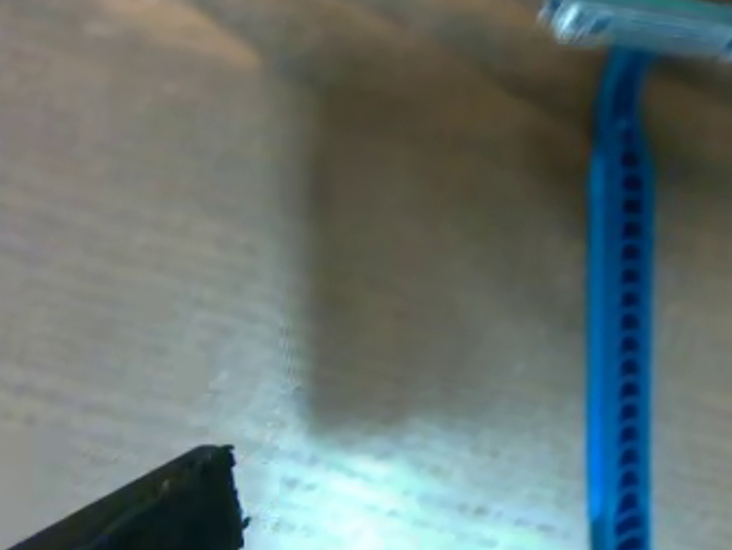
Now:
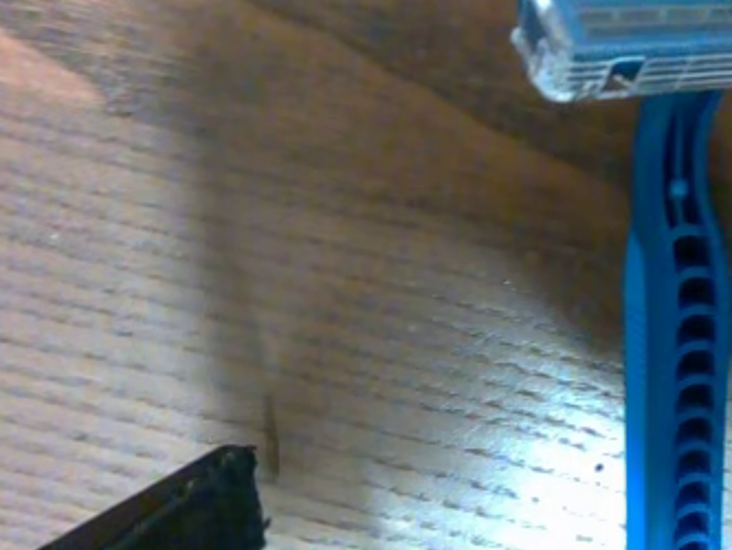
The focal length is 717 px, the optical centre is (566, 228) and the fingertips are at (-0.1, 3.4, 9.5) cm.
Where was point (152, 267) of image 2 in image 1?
[275, 177]
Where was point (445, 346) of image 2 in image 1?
[471, 236]
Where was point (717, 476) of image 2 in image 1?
[645, 334]
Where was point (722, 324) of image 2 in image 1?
[646, 204]
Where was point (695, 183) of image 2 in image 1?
[633, 120]
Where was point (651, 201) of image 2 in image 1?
[607, 127]
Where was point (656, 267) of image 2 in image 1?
[609, 167]
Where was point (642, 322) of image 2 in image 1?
[600, 202]
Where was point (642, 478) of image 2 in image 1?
[598, 328]
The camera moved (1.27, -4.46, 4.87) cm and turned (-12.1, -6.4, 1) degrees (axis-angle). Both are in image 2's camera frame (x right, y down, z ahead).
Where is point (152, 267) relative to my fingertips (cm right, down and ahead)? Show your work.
In image 1: (275, 177)
Lens distortion: small
With the camera's turn undone = (275, 177) rotated by (12.1, 6.4, -1) degrees = (354, 30)
Parallax in y = 30 − 267 = -237 px
Pixels from centre = 30 − 228 = -198 px
Depth = (focal length × move down − pixels from centre × move ahead) ÷ parallax = (717 × (-4.46) − (-198) × 4.87) ÷ (-237) = (-3197.82 − (-964.26)) ÷ (-237) = -2233.56 ÷ (-237) = 9.4 cm
Right of the camera = (x − centre x) × depth ÷ focal length = (152 − 566) × 9.4 ÷ 717 = -5.4 cm
Down from the camera = (y − centre y) × depth ÷ focal length = (267 − 228) × 9.4 ÷ 717 = 0.5 cm
Offset = (right, down, depth) − fingertips = (-5.4, 0.5, 9.4) − (-0.1, 3.4, 9.5) = (-5.3, -2.9, -0.1) cm
Is that point where the fingertips would close? no
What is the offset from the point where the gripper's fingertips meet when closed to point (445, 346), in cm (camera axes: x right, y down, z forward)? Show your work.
In image 1: (471, 236)
Lens distortion: small
With the camera's turn undone = (471, 236) rotated by (12.1, 6.4, -1) degrees = (550, 84)
Parallax in y = 84 − 346 = -262 px
Pixels from centre = 84 − 228 = -144 px
Depth = (focal length × move down − pixels from centre × move ahead) ÷ parallax = (717 × (-4.46) − (-144) × 4.87) ÷ (-262) = (-3197.82 − (-701.28)) ÷ (-262) = -2496.54 ÷ (-262) = 9.5 cm
Right of the camera = (x − centre x) × depth ÷ focal length = (445 − 566) × 9.5 ÷ 717 = -1.6 cm
Down from the camera = (y − centre y) × depth ÷ focal length = (346 − 228) × 9.5 ÷ 717 = 1.6 cm
Offset = (right, down, depth) − fingertips = (-1.6, 1.6, 9.5) − (-0.1, 3.4, 9.5) = (-1.5, -1.8, 0.0) cm
Is that point where the fingertips would close? maybe
